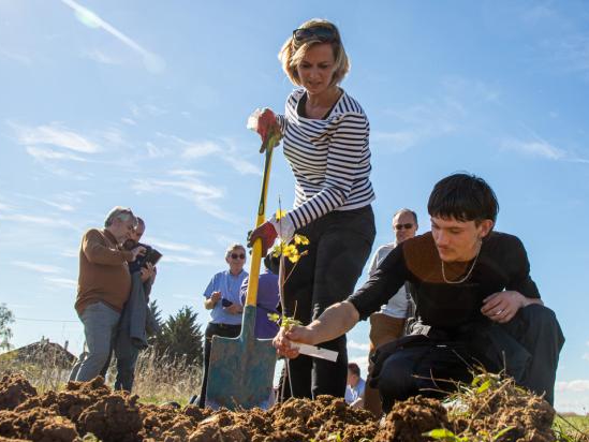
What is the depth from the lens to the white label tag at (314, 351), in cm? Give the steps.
Edges: (290, 345), (337, 357)
True span across the line of sight ≈ 23.0 cm
Span in pixels = √((337 - 290)² + (357 - 345)²) = 49 px
Focal length ≈ 680 px
Distance from the camera = focal length × true span / span in pixels = 680 × 23.0 / 49 = 319.2 cm
